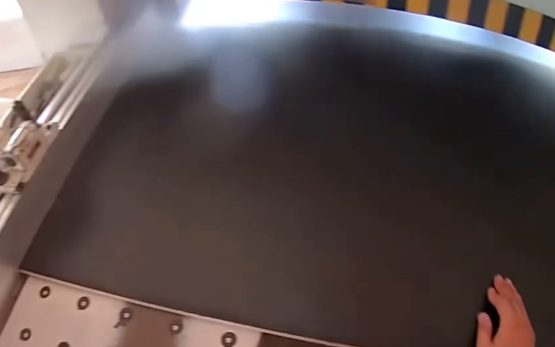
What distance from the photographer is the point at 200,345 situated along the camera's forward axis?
1.613 feet

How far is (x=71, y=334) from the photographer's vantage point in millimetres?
492

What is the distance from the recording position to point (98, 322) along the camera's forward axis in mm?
507

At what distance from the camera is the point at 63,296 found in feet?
1.749

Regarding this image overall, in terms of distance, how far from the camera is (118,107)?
0.793 meters
